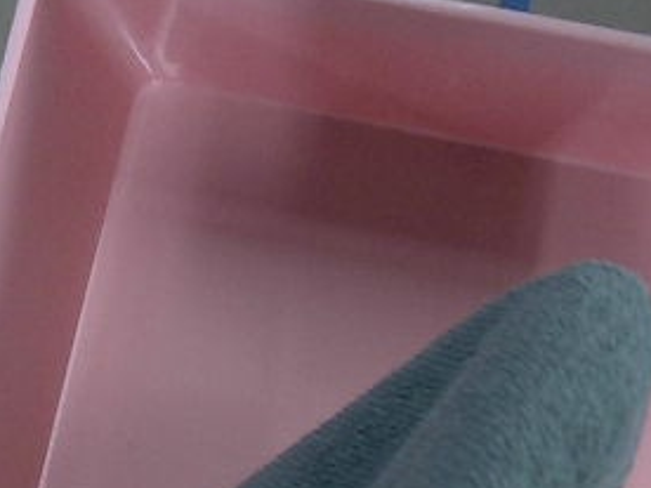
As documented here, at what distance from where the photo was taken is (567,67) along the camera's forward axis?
0.30 m

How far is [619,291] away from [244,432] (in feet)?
0.63

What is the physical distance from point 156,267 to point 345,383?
0.242ft

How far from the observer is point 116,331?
0.36 meters

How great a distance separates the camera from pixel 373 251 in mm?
364

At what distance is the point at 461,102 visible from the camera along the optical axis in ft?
1.12

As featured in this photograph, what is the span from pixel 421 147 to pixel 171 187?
0.09 m

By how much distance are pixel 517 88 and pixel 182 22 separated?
0.335 ft

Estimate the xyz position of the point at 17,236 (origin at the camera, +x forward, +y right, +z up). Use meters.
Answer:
(0.295, -0.085, 0.002)

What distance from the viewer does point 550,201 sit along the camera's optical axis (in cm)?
36.5

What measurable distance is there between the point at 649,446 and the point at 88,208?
7.72 inches

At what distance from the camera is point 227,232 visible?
365 millimetres

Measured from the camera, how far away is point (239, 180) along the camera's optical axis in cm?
36.7

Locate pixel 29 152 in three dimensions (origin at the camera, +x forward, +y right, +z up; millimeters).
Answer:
(292, -80, 25)

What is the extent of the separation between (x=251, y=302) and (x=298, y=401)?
36 mm

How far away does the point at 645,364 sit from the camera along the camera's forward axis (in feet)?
0.61

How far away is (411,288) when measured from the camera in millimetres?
362

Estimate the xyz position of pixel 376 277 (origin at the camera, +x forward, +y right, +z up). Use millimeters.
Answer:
(363, 17, -11)
